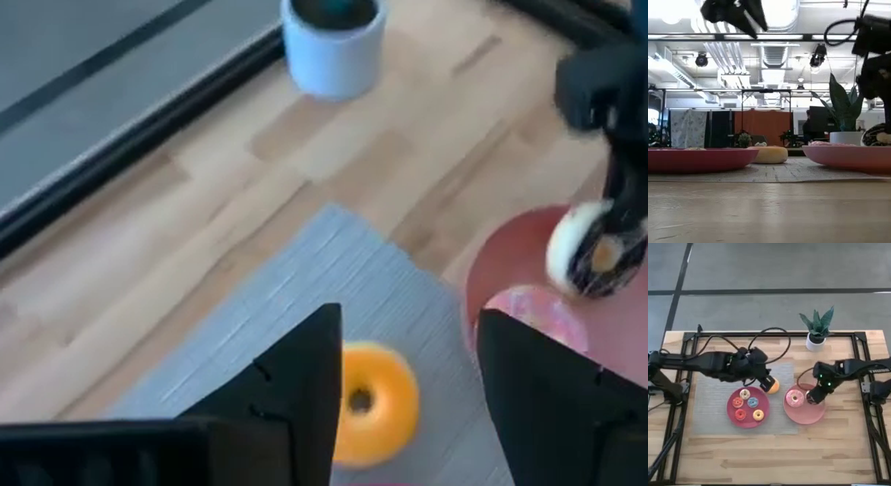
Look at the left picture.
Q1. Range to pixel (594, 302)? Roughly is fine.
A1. approx. 36 cm

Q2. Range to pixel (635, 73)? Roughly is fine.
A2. approx. 24 cm

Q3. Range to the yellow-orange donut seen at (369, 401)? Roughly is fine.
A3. approx. 32 cm

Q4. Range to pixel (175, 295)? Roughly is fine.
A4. approx. 39 cm

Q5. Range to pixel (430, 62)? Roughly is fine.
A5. approx. 49 cm

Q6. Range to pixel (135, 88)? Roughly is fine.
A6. approx. 167 cm

